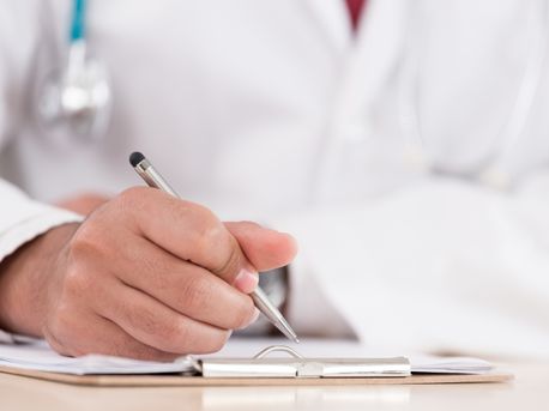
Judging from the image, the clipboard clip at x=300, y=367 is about 4.3 inches long.
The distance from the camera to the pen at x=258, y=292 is 35.4 inches.
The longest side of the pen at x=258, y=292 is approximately 5.2 inches.
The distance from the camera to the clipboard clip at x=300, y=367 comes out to 34.4 inches.
